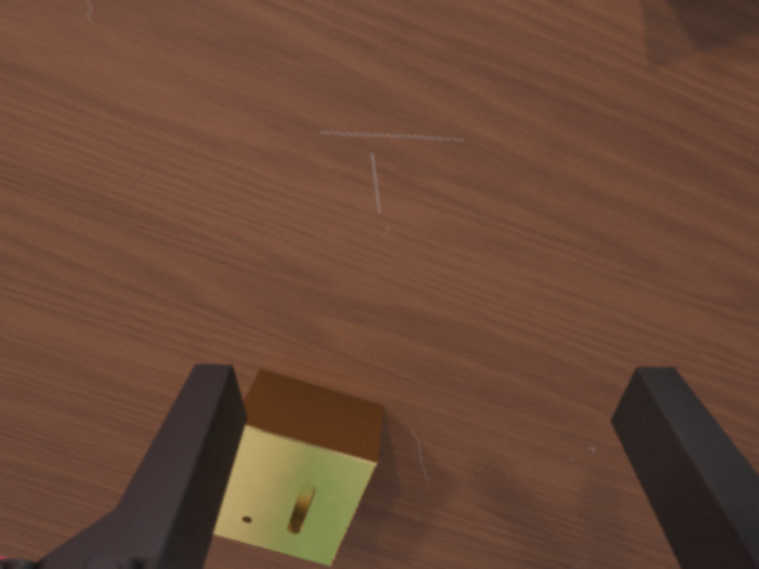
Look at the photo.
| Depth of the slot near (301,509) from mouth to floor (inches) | 0.3 |
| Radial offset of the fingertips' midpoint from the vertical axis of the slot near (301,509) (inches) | 3.7 |
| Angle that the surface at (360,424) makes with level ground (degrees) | 90 |
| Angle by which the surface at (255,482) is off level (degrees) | 0 |
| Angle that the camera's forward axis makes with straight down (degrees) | 28 |
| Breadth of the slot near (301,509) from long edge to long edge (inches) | 0.2 |
